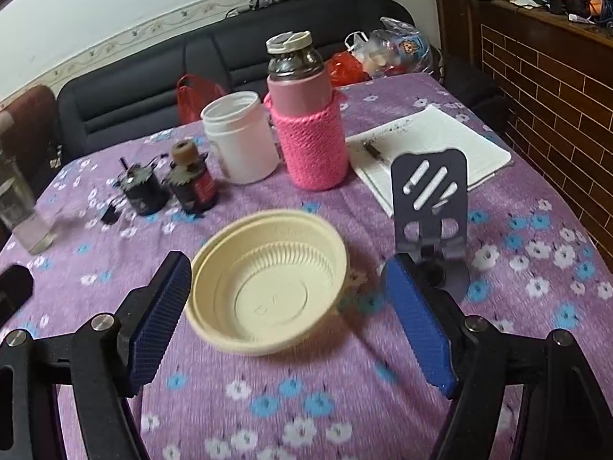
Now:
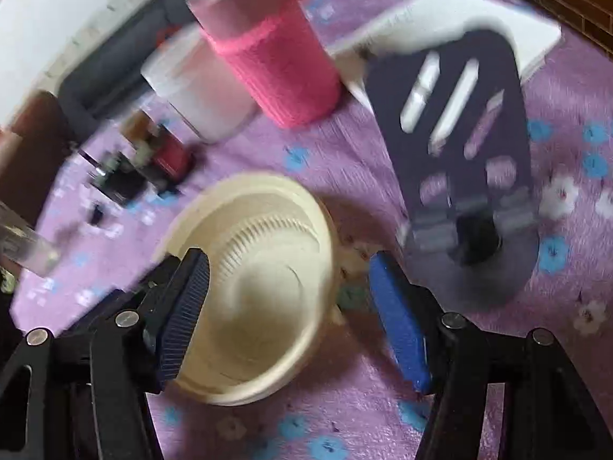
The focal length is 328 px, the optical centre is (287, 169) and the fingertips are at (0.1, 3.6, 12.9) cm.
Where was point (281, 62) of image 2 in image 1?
[319, 139]
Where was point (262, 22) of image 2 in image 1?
[316, 108]
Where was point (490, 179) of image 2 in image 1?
[443, 229]
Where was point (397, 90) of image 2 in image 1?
[405, 173]
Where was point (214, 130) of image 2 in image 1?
[242, 175]
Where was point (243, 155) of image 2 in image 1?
[263, 199]
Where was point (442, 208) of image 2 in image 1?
[414, 242]
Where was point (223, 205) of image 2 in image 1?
[259, 226]
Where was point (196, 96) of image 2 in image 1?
[237, 145]
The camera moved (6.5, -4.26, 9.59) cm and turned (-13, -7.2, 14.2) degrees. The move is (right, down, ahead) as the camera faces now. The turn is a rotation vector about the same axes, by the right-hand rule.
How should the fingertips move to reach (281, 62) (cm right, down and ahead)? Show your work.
Same point in image 1: (319, 139)
Lens distortion: small
With the camera's turn undone = (319, 139) rotated by (13, 7.2, -14.2) degrees = (345, 47)
Parallax in x = 345 - 281 = 64 px
Pixels from centre = 345 - 287 = 58 px
Depth = (focal length · move right - pixels from centre · move ahead) / parallax = (328 · 6.5 - 58 · 9.59) / 64 = (2132 - 556.22) / 64 = 1575.78 / 64 = 24.6 cm
Right of the camera ≈ -0.4 cm
Down from the camera ≈ -8.3 cm
From the fingertips = (right, down, depth) - fingertips = (-0.4, -8.3, 24.6) - (0.1, 3.6, 12.9) = (-0.5, -11.9, 11.7) cm
Between the fingers? no
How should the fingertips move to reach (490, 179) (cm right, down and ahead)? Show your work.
Same point in image 1: (443, 229)
Lens distortion: noticeable, but triangulation still works here
With the camera's turn undone = (443, 229) rotated by (13, 7.2, -14.2) degrees = (498, 108)
Parallax in y = 108 - 179 = -71 px
Pixels from centre = 108 - 169 = -61 px
Depth = (focal length · move down - pixels from centre · move ahead) / parallax = (328 · (-4.26) - (-61) · 9.59) / (-71) = (-1397.28 - (-584.99)) / (-71) = -812.29 / (-71) = 11.4 cm
Right of the camera ≈ 8.2 cm
Down from the camera ≈ 0.4 cm
From the fingertips = (right, down, depth) - fingertips = (8.2, 0.4, 11.4) - (0.1, 3.6, 12.9) = (8.1, -3.2, -1.5) cm
Between the fingers? no
